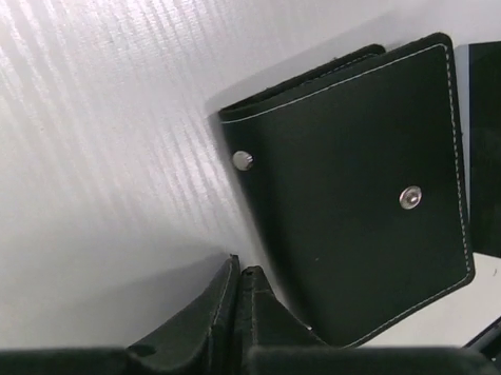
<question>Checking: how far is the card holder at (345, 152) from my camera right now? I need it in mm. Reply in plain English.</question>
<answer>137 mm from the camera.</answer>
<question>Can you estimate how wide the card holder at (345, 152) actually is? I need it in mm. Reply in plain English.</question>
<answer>80 mm, roughly.</answer>
